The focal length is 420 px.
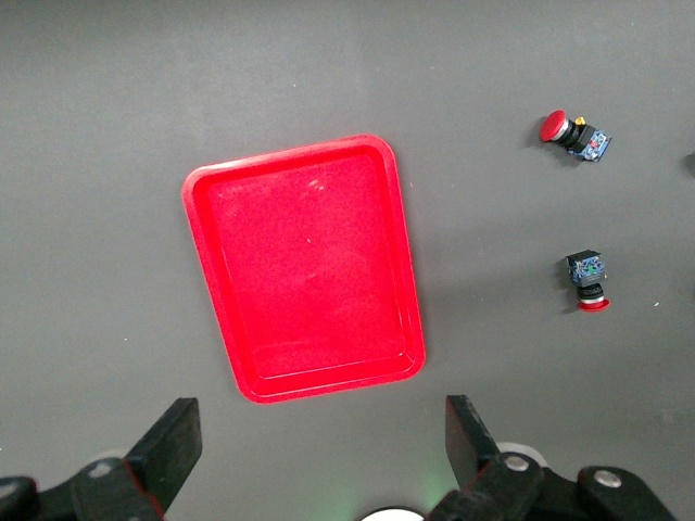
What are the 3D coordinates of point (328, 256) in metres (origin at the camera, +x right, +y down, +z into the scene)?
(-0.030, -0.011, 0.564)

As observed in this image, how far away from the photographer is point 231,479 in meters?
0.65

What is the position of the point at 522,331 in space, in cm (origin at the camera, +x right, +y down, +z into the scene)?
(24.6, 9.5, 60.0)

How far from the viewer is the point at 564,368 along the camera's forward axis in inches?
24.26

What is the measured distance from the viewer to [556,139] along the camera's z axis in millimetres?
513

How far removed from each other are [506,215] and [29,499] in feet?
1.81

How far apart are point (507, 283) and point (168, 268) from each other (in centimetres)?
46.3

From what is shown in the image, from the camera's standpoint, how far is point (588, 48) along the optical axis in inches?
19.92

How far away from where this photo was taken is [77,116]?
513mm

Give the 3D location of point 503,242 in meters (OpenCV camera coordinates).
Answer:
(0.206, -0.030, 0.567)

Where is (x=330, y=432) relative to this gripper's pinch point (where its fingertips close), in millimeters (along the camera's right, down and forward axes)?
(-20, 191, 472)

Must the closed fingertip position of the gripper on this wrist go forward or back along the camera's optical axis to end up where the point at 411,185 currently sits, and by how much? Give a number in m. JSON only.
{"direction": "forward", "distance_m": 0.379}

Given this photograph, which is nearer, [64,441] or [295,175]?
[295,175]

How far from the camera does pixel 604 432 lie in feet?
2.11

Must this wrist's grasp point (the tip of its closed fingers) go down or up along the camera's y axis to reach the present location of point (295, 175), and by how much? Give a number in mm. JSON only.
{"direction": "up", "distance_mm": 177}

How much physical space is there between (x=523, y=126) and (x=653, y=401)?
0.46 meters

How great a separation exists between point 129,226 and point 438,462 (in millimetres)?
567

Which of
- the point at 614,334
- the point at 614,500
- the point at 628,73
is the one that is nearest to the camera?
the point at 614,500

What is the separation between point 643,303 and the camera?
0.59m

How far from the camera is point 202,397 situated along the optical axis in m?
0.62

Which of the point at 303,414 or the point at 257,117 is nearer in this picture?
the point at 257,117

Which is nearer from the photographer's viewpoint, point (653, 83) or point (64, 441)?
point (653, 83)

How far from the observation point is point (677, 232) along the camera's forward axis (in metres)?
0.57

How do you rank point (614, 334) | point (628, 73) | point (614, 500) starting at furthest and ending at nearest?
point (614, 334) > point (628, 73) > point (614, 500)

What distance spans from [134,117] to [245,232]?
0.19 m

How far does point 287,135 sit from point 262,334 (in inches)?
10.71

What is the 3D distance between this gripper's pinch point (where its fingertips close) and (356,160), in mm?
417
